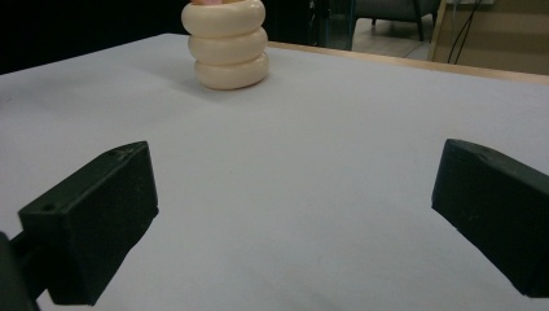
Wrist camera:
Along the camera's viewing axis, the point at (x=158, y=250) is 16.9 cm out.
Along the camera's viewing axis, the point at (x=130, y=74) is 44.9 cm out.
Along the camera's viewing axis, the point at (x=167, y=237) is 17.7 cm out.
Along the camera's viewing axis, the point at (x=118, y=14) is 78.8 cm out.
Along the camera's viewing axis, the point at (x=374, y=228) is 17.2 cm out.
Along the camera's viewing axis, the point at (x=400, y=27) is 352.9 cm out.
